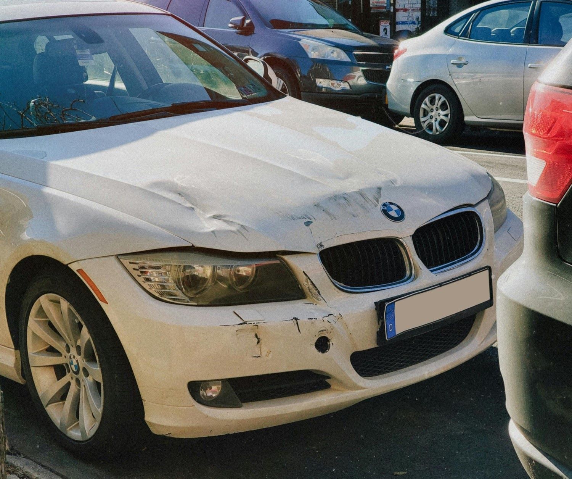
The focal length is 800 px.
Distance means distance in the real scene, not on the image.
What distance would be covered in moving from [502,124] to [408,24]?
9.33 m

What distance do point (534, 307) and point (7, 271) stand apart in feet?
6.31

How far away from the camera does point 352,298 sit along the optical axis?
2662mm

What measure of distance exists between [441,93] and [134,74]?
5.48 metres

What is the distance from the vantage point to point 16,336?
3074 millimetres

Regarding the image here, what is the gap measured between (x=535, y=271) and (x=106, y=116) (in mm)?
2223

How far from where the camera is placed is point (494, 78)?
816cm

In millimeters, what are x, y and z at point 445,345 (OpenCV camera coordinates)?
(596, 396, 2986)

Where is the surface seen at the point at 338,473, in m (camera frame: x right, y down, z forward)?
(0.18, 0.81, 2.78)

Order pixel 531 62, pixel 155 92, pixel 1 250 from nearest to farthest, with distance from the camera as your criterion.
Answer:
pixel 1 250, pixel 155 92, pixel 531 62

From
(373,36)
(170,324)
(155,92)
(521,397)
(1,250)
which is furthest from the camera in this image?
(373,36)

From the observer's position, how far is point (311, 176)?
2977 millimetres

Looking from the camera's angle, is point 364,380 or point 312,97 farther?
point 312,97

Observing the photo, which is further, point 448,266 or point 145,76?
point 145,76

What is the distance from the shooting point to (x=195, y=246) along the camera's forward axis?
256 cm

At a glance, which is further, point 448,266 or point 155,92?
point 155,92

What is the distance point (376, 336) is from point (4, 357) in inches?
59.0

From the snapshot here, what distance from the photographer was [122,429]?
2709 millimetres

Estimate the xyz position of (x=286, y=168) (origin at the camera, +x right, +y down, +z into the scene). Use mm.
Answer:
(1, -267, 3014)

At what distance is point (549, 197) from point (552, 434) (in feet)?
1.79

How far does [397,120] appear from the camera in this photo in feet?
33.9

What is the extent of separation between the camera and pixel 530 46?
7.95 m

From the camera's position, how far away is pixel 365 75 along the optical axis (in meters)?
9.31
